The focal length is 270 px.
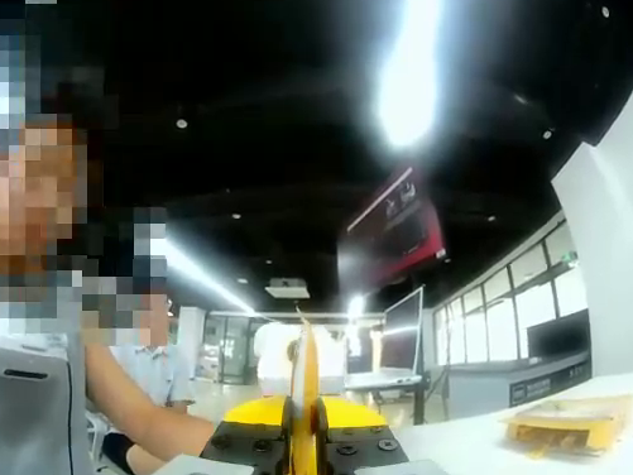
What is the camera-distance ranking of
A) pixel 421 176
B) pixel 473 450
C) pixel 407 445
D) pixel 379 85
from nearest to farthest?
pixel 473 450
pixel 407 445
pixel 421 176
pixel 379 85

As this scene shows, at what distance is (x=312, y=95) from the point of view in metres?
1.983

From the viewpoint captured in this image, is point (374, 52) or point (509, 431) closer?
point (509, 431)

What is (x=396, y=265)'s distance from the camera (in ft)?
2.874

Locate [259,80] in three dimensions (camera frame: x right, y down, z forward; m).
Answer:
(-0.435, -1.270, 1.835)

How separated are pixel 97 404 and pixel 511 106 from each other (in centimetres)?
311.1

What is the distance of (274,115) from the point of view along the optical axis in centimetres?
214.5

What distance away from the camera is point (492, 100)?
72.45 inches

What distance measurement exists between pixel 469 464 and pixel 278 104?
239.6 cm

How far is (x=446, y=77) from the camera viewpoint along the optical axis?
175.4 centimetres

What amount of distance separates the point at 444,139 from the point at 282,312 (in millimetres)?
4142

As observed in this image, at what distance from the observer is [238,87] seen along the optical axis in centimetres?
187.4

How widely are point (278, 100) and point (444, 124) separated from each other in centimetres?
151.3

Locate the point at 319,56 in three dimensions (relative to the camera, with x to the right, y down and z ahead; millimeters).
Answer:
(28, -1377, 1678)

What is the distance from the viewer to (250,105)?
2034 millimetres

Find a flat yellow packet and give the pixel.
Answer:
(570, 421)

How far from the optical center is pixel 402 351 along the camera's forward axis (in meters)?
0.776

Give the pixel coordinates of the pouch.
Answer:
(305,396)

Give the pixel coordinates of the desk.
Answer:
(608, 471)

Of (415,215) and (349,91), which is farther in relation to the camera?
(349,91)
